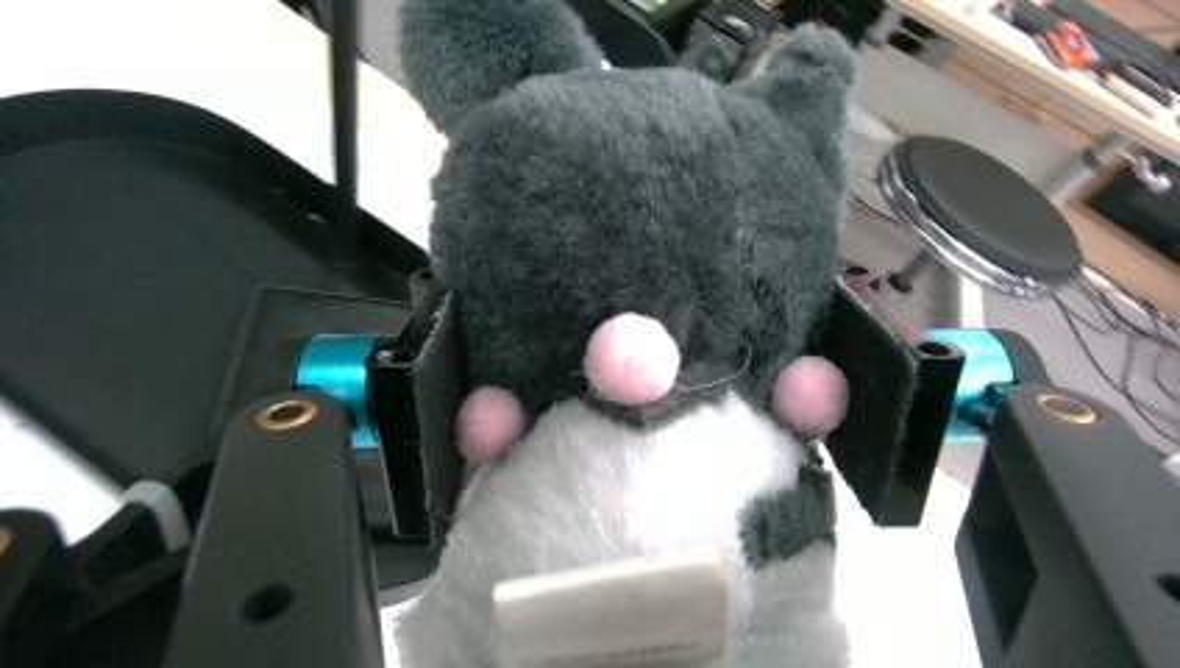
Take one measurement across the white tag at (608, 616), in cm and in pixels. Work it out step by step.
Real size: about 2.4 cm
Edge pixels: (500, 629), (727, 603)
Apparent size = sqrt((727 - 500)^2 + (629 - 603)^2) = 228 px
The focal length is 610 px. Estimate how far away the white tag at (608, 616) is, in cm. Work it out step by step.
Depth = focal length * real size / apparent size = 610 * 2.4 / 228 = 6.4 cm
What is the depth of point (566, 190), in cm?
8.5
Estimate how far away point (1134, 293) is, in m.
2.015
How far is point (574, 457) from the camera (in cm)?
8.0
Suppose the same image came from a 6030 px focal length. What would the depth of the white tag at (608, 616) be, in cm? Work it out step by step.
Depth = focal length * real size / apparent size = 6030 * 2.4 / 228 = 63.5 cm
